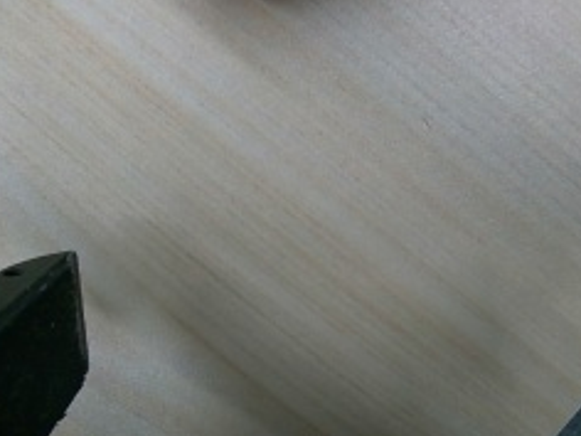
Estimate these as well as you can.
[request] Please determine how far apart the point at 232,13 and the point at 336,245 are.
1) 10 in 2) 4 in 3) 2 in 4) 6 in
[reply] 3
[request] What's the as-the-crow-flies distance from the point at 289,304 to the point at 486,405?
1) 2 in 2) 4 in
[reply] 1
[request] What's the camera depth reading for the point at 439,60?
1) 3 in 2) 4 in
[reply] 2
